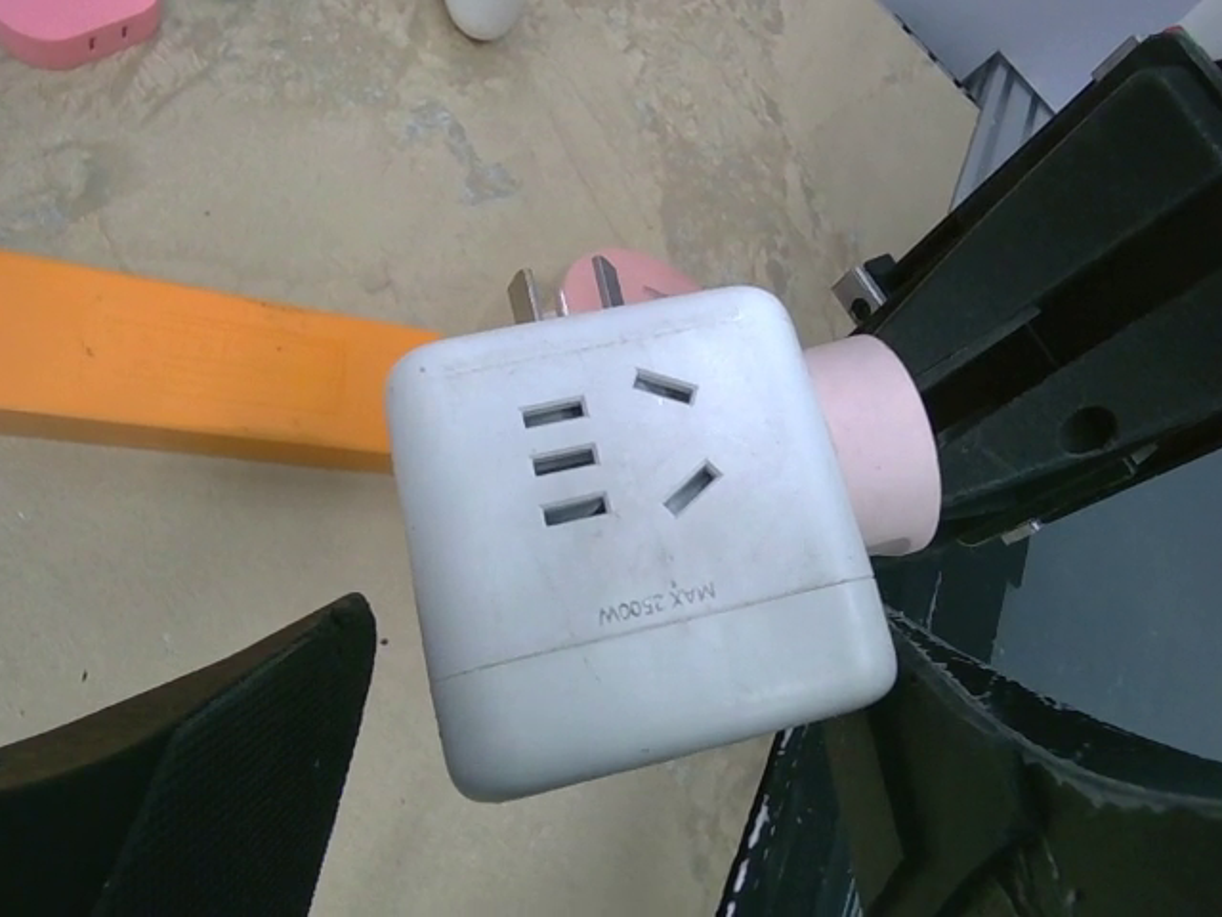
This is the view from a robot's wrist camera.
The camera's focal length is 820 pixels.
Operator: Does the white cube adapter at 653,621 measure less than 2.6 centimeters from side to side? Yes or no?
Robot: No
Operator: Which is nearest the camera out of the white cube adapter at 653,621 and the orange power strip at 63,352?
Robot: Should be the white cube adapter.
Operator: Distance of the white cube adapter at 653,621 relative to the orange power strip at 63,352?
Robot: Around 23.8 centimeters.
